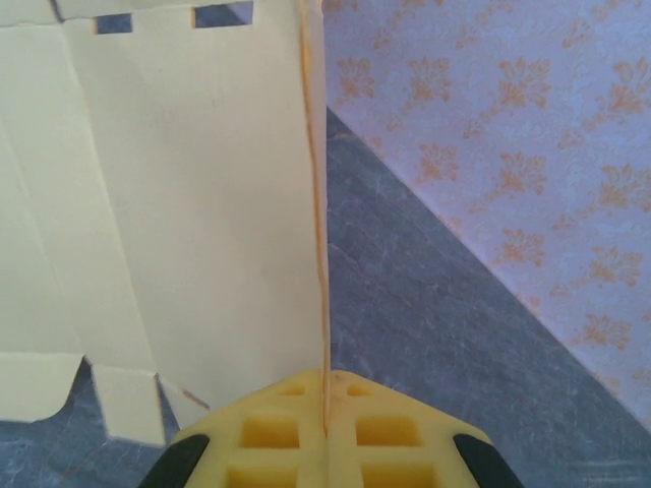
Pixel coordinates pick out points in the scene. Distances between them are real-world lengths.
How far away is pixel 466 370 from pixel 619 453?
0.727ft

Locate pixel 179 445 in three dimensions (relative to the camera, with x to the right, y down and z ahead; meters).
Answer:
(-0.023, 0.032, 0.062)

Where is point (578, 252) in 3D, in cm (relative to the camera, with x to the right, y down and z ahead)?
(27.9, 1.3, 44.2)

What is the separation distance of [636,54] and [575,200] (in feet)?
0.47

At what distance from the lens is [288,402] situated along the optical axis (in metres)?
0.07

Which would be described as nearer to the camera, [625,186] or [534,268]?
[625,186]

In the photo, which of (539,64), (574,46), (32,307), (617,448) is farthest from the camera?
(617,448)

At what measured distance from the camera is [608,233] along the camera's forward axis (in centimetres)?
41.4

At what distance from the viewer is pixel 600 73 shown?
0.34m

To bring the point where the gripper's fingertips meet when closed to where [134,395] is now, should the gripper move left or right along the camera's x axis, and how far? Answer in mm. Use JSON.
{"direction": "left", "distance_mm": 81}

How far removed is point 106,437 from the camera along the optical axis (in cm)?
23.7

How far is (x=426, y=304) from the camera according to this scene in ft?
1.34

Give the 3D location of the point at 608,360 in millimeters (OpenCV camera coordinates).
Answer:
(347, 149, 489)

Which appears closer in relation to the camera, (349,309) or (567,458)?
(349,309)

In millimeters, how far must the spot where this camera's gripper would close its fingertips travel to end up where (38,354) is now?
132

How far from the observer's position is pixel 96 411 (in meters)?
0.24

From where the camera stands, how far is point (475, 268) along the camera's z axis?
47.5 cm

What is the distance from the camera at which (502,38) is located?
0.37 metres

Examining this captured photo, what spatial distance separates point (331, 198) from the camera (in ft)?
1.37

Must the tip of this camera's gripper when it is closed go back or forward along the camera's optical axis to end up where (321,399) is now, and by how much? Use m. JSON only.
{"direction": "back", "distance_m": 0.017}

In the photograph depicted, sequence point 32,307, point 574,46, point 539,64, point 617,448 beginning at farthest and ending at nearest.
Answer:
1. point 617,448
2. point 539,64
3. point 574,46
4. point 32,307

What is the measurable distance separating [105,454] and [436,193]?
16.53 inches

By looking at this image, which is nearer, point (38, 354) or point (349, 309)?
point (38, 354)

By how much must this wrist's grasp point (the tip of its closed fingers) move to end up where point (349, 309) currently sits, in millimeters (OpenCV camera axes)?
(18, 27, 269)

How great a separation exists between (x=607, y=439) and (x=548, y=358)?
0.10m

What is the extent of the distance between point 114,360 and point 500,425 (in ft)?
1.18

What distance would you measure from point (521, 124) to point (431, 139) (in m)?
0.10
